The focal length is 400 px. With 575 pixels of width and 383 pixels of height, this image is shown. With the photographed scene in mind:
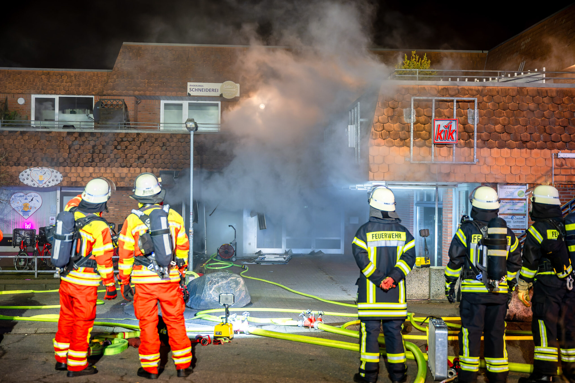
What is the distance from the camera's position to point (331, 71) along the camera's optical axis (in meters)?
11.3

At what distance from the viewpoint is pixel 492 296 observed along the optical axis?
388cm

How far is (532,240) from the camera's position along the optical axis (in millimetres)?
4266

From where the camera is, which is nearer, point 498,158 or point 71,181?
point 498,158

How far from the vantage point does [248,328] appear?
5375 mm

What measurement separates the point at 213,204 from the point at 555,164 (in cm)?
909

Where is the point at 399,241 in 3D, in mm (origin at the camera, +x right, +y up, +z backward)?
(1133, -511, -4090)

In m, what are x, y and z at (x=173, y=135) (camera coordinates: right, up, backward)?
(-3.78, 1.84, -13.35)

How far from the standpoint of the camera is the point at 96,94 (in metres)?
14.8

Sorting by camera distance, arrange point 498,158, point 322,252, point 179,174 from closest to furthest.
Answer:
point 498,158 → point 179,174 → point 322,252

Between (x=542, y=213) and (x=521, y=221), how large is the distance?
3.98 metres

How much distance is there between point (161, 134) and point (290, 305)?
8473mm

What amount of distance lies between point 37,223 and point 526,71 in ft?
49.5

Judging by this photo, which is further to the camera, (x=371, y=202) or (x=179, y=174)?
(x=179, y=174)

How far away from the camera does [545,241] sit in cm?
420

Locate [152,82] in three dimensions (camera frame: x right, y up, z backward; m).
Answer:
(-4.88, 3.92, -14.58)

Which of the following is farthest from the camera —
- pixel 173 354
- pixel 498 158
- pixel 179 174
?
pixel 179 174

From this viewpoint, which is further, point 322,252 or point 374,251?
point 322,252

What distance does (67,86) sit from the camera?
48.6 ft

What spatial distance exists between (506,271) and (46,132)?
1389 centimetres

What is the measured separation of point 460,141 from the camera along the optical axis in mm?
8008

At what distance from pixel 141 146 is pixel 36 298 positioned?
6630mm

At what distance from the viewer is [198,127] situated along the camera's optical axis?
1441 centimetres
